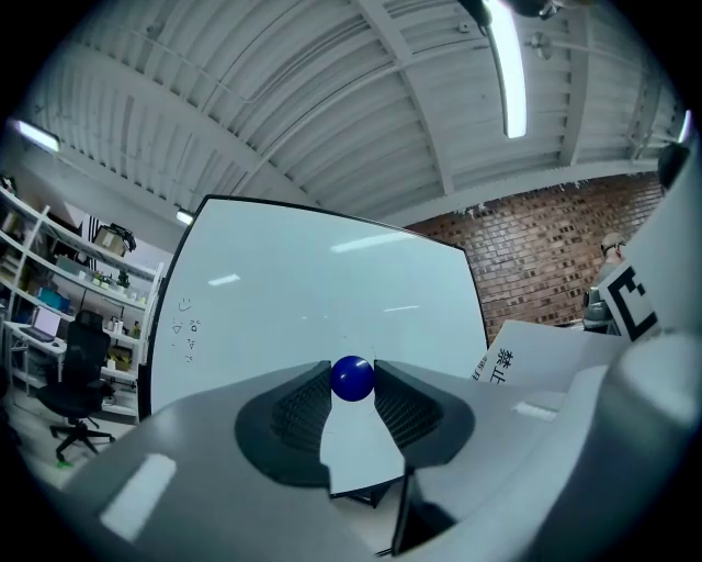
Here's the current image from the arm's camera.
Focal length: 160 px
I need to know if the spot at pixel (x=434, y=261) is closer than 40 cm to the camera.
no
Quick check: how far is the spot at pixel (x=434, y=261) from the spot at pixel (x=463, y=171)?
160.9 cm
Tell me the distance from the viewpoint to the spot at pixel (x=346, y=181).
166.8 cm
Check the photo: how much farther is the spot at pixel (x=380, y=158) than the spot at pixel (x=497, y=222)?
24.0 cm
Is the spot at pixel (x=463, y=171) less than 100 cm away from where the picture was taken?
no
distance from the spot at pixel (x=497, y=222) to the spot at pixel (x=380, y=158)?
126.5 cm
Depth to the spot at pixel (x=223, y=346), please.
31.1 cm
